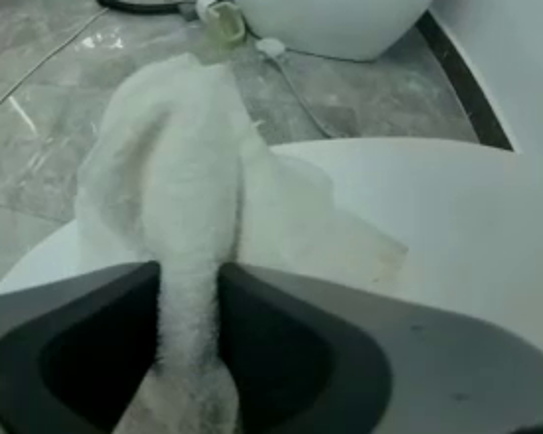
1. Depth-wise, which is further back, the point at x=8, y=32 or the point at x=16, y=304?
the point at x=8, y=32
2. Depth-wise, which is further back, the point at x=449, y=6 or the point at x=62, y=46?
the point at x=449, y=6
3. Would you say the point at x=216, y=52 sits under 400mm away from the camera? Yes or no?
no
